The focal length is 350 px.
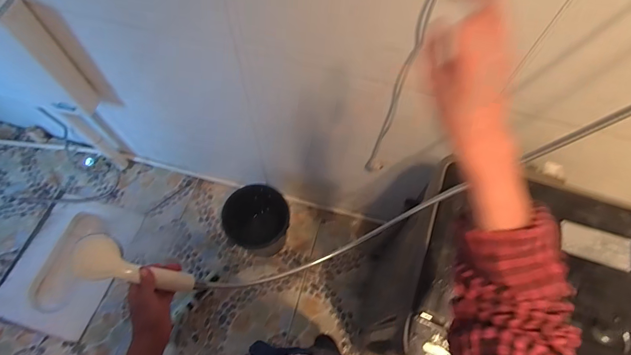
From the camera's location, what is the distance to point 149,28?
1.20 m

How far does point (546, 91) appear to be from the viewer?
700 mm

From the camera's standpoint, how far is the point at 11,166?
1.65 meters

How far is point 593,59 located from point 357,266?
1063 mm

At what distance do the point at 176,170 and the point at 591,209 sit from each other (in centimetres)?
151.0

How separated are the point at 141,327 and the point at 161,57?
1.04 meters

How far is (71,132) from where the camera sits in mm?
1519

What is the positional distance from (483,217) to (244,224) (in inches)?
48.28

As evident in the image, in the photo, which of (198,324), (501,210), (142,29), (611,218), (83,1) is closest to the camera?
(501,210)

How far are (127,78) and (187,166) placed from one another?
0.51 metres

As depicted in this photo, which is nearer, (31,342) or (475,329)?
(475,329)

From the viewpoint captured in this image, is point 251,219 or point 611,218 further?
point 251,219

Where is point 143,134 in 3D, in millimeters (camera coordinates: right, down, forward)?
(-723, -181, 1476)

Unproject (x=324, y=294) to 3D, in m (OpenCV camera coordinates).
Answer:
(0.035, 0.468, 1.408)

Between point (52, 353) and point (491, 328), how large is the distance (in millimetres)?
1618

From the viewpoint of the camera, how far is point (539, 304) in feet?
1.04

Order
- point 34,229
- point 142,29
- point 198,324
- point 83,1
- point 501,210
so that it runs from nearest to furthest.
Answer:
point 501,210 < point 83,1 < point 142,29 < point 198,324 < point 34,229

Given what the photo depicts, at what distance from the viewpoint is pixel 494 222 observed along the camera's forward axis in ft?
1.04

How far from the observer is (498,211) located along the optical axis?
317mm

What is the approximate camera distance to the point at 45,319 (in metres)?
1.39

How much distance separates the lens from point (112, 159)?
62.74 inches

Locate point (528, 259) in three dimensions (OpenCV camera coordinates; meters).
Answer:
(0.190, 0.073, 0.314)
